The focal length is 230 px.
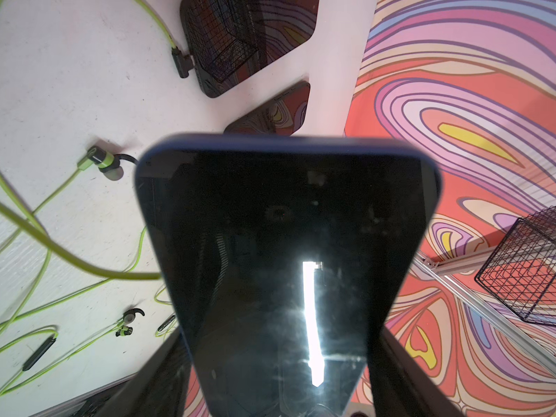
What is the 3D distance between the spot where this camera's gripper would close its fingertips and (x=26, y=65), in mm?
173

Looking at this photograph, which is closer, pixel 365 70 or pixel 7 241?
pixel 7 241

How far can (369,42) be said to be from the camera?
0.431 m

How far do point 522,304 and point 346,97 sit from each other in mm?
706

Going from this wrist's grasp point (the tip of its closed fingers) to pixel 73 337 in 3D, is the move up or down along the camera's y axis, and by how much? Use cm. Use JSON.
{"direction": "down", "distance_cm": 9.2}

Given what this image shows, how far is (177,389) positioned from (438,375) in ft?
2.958

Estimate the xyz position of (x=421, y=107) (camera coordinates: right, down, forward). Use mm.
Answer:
(279, -185, 456)

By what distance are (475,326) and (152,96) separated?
3.370ft

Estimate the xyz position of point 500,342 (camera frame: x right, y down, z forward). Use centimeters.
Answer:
(69.2, 38.9, 74.3)

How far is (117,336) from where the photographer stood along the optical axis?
0.344 meters

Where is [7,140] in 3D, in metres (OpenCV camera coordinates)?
(-0.150, -0.035, 0.126)

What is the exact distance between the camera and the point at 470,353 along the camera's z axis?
0.730 m

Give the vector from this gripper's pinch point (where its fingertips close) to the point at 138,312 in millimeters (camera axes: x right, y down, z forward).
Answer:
(-210, 99, 256)

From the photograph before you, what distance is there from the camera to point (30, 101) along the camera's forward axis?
0.123 meters

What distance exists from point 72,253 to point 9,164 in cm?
9.4

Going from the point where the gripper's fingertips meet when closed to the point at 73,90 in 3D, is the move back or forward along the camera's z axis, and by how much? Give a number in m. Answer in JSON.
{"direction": "forward", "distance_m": 0.038}

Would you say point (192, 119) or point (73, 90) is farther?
point (192, 119)

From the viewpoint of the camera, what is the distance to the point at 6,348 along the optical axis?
0.677 feet

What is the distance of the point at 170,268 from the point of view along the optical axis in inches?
2.54

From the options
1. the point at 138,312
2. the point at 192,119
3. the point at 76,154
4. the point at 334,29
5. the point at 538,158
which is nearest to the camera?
the point at 76,154

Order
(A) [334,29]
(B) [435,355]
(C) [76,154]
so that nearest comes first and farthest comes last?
(C) [76,154] < (A) [334,29] < (B) [435,355]

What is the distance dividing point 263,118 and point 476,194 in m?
0.510

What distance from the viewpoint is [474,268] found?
2.121 feet

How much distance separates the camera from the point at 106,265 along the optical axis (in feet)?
0.792

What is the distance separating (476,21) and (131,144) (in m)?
0.453

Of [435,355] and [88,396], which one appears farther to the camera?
[435,355]

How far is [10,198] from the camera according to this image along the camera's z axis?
0.468ft
